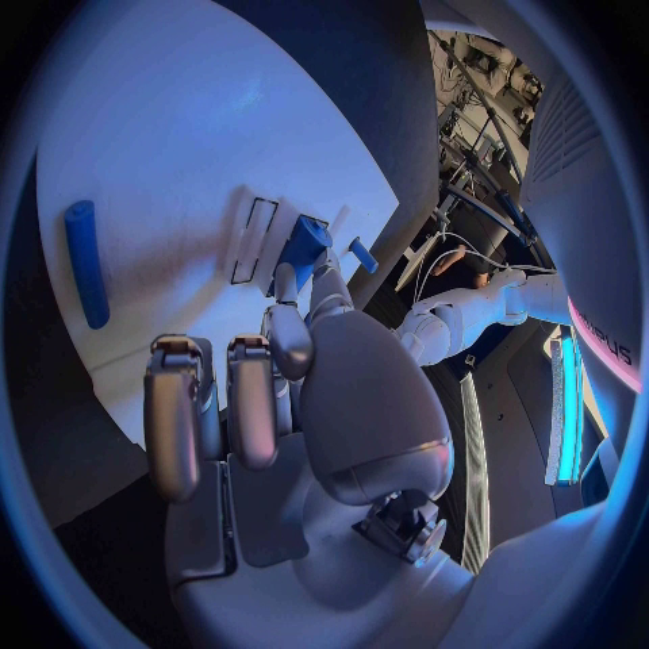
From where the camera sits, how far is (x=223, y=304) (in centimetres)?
14.6

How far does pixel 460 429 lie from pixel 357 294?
8.056 ft

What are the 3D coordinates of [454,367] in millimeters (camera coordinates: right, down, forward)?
(2296, 588, 2558)

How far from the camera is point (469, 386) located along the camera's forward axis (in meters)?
2.414

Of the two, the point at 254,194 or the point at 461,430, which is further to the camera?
the point at 461,430

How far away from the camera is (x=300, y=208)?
0.457ft

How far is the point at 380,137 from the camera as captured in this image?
0.462 ft

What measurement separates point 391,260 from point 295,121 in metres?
0.553

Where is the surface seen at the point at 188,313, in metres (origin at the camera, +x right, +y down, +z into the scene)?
(-0.101, -0.007, 0.119)

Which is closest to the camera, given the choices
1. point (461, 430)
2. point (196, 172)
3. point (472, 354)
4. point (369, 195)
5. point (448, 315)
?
point (196, 172)

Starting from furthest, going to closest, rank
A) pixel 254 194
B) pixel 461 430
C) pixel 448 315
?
1. pixel 461 430
2. pixel 448 315
3. pixel 254 194

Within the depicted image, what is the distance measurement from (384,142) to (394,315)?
2175 millimetres

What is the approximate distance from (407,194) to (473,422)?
9.577 ft

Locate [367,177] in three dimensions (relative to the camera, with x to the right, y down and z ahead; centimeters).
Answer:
(5.2, -12.9, 17.3)

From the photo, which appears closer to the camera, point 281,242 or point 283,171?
point 283,171

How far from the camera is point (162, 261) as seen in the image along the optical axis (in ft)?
0.262

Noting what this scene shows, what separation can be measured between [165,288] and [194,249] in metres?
0.028

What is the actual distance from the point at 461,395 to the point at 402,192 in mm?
3331

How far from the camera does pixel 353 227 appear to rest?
0.225m

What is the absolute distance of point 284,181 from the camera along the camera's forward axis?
0.111m

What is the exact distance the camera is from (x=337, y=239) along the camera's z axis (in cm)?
21.1

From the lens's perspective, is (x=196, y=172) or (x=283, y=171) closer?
(x=196, y=172)

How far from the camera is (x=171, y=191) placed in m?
0.062
